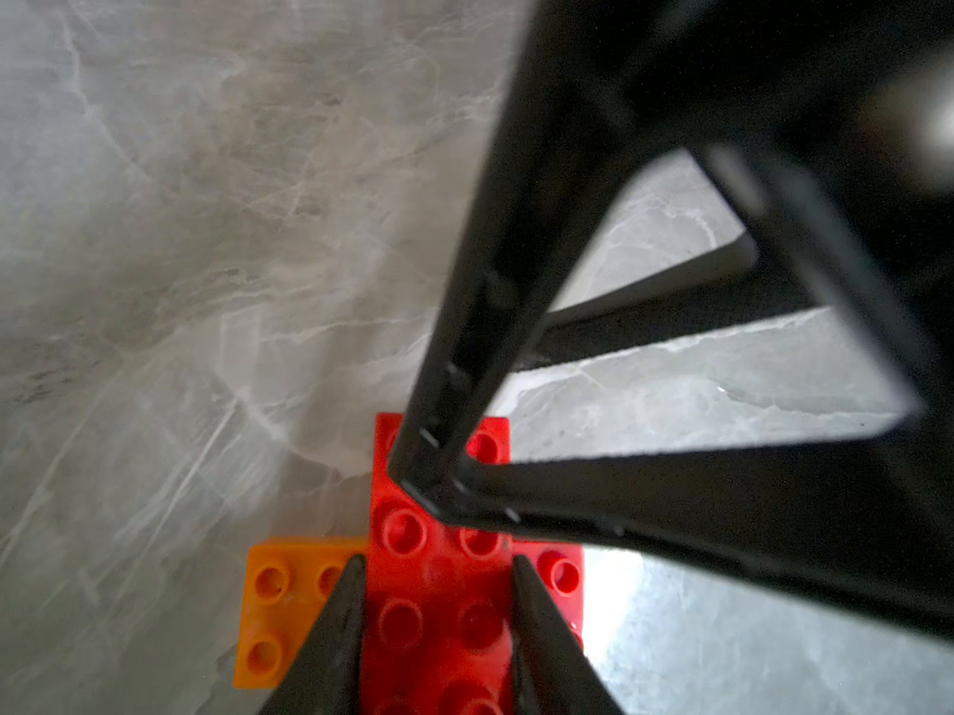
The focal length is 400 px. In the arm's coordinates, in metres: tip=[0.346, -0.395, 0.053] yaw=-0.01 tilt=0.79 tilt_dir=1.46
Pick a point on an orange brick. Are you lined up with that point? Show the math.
Orange brick: at (293, 567)
Where the gripper would land if lowered vertically: (436, 579)
Offset right in the picture: about -0.037 m
Offset up in the picture: about 0.001 m
Picture right, in the arm's axes = (cos(yaw), sin(yaw)) = (cos(-0.01), sin(-0.01)) = (1.000, -0.010)
Picture up, in the arm's axes = (-sin(yaw), cos(yaw)) = (0.010, 1.000)
Move = offset right * picture right + offset up * picture up = -0.037 * (1.000, -0.010) + 0.001 * (0.010, 1.000) = (-0.037, 0.001) m
New position = tip + move = (0.346, -0.395) + (-0.037, 0.001) = (0.309, -0.394) m
Length of the move = sqrt((-0.037)^2 + 0.001^2) = 0.037 m
Lined up (within 0.02 m)? 0.037 >= 0.02, so no
